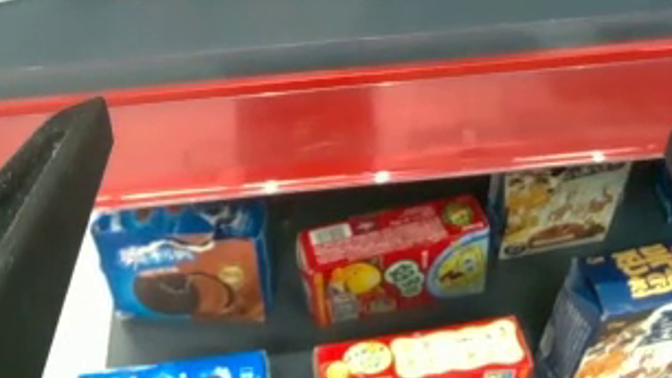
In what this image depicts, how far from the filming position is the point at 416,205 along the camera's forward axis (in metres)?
0.56

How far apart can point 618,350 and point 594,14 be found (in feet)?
1.00

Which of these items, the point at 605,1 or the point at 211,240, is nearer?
the point at 605,1

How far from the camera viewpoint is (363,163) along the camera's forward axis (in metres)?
0.24

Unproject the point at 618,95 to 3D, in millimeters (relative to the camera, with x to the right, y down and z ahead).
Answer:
(94, -31, 238)

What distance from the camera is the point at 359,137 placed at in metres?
0.24

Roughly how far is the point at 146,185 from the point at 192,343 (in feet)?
1.20

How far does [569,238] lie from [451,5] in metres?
0.41

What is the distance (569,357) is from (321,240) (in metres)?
0.19

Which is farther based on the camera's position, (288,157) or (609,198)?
(609,198)

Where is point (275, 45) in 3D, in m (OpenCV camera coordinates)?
(-0.019, -0.046, 0.231)

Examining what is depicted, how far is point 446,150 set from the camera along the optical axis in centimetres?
24.2

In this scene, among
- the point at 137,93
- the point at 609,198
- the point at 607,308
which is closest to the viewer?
the point at 137,93

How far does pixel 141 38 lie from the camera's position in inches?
9.28

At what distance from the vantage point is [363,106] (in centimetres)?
23.3

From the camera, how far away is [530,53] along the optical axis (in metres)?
0.23

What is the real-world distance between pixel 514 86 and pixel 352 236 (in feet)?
1.06

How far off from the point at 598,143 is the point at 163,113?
14.6 centimetres

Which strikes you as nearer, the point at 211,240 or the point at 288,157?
the point at 288,157

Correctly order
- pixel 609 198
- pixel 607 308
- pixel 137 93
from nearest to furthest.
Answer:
1. pixel 137 93
2. pixel 607 308
3. pixel 609 198

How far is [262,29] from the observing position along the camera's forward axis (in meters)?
0.24

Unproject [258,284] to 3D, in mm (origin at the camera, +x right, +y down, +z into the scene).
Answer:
(-61, 75, 566)

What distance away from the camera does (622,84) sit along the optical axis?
0.777ft
